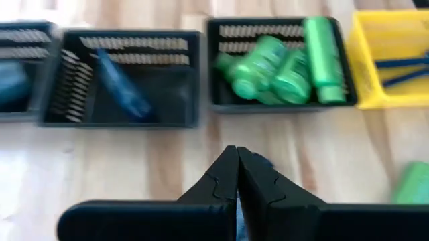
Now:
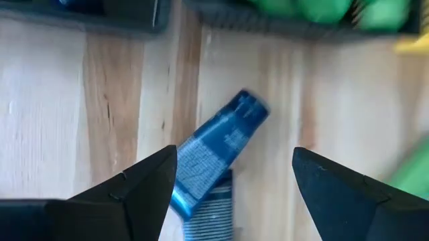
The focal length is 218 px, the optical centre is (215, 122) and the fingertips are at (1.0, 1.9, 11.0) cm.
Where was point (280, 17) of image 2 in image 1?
[269, 104]
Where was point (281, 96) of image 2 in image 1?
[281, 152]
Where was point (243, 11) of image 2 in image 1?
[244, 105]
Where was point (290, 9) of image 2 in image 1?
[276, 99]
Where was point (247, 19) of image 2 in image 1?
[247, 109]
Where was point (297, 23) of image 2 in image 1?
[280, 107]
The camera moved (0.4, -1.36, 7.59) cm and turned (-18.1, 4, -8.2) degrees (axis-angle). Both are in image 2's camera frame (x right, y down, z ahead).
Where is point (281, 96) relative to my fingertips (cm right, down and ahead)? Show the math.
In image 1: (281, 152)
Lens distortion: small
With the camera's turn undone = (281, 152) rotated by (18.1, -4, 8.2) degrees = (265, 91)
Shift in x = 265 - 281 = -16 px
Pixels from centre = 265 - 215 = 50 px
Depth = (focal length * move right - pixels from centre * move ahead) / shift = (218 * 0.4 - 50 * 7.59) / (-16) = (87.2 - 379.5) / (-16) = -292.3 / (-16) = 18.3 cm
Right of the camera = (x - centre x) * depth / focal length = (281 - 215) * 18.3 / 218 = 5.5 cm
Down from the camera = (y - centre y) * depth / focal length = (96 - 122) * 18.3 / 218 = -2.2 cm
From the fingertips = (right, down, depth) - fingertips = (5.5, -2.2, 18.3) - (1.0, 1.9, 11.0) = (4.5, -4.1, 7.3) cm
Between the fingers? no
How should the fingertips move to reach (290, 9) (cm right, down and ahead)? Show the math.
In image 1: (276, 99)
Lens distortion: small
With the camera's turn undone = (276, 99) rotated by (18.1, -4, 8.2) degrees = (272, 35)
Shift in y = 35 - 9 = 26 px
Pixels from centre = 35 - 122 = -87 px
Depth = (focal length * move down - pixels from centre * move ahead) / shift = (218 * (-1.36) - (-87) * 7.59) / 26 = (-296.48 - (-660.33)) / 26 = 363.85 / 26 = 14.0 cm
Right of the camera ≈ 4.9 cm
Down from the camera ≈ -7.4 cm
From the fingertips = (right, down, depth) - fingertips = (4.9, -7.4, 14.0) - (1.0, 1.9, 11.0) = (3.9, -9.3, 3.0) cm
Between the fingers? no
